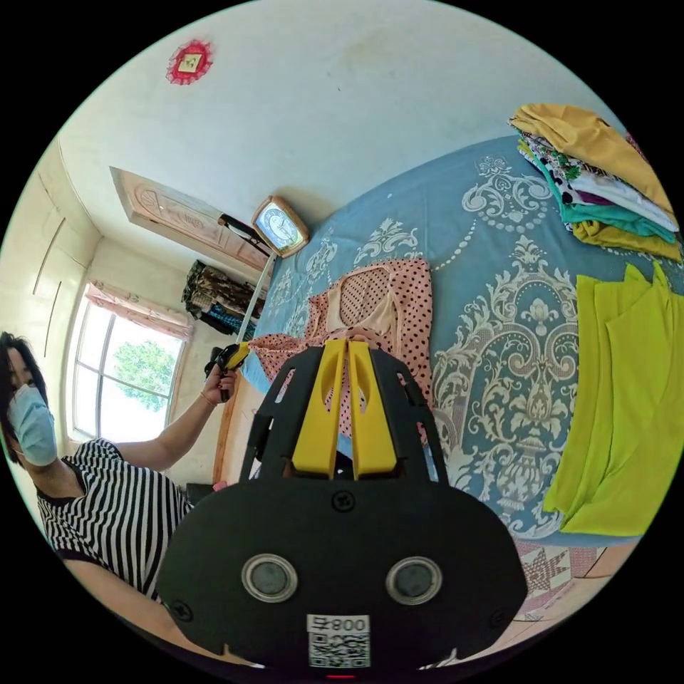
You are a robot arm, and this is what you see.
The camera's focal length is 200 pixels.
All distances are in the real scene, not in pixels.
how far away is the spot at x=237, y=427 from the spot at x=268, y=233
Approx. 3531 mm.
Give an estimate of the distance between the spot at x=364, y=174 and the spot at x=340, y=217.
Approx. 303 mm.
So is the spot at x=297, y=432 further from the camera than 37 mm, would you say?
Yes.
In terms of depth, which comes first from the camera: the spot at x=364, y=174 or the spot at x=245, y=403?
The spot at x=364, y=174.
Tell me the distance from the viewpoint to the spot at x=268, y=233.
Approx. 1422 mm.
